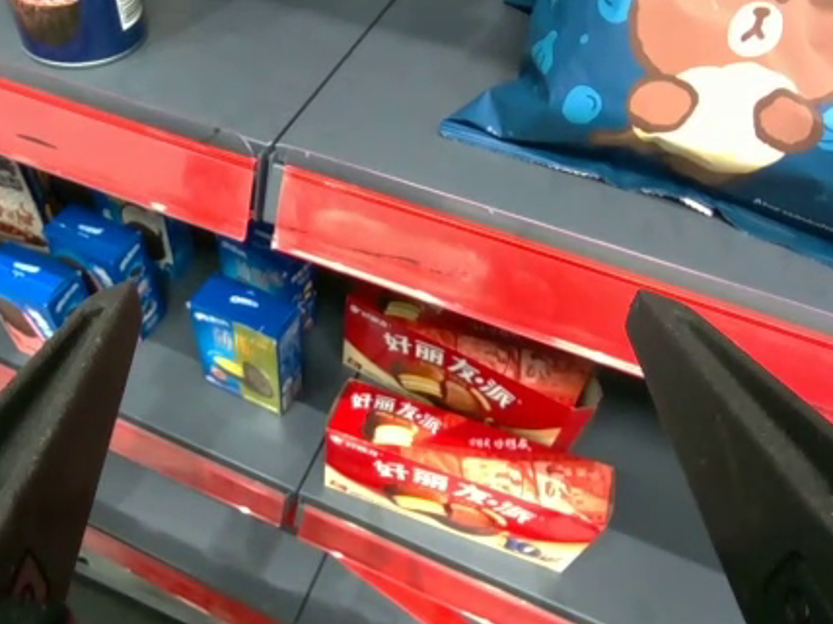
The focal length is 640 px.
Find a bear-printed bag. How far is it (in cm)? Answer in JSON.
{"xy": [750, 94], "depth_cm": 23.0}
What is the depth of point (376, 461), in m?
0.55
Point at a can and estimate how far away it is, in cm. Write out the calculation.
Pixel: (76, 10)
Opposite edges: (16, 20), (143, 20)
Size in pixels = 143 - 16 = 127 px
Actual size ~ 6.1 cm
Depth = focal length * actual size / size in pixels = 640 * 6.1 / 127 = 30.7 cm
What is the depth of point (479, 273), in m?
0.28
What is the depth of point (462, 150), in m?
0.30
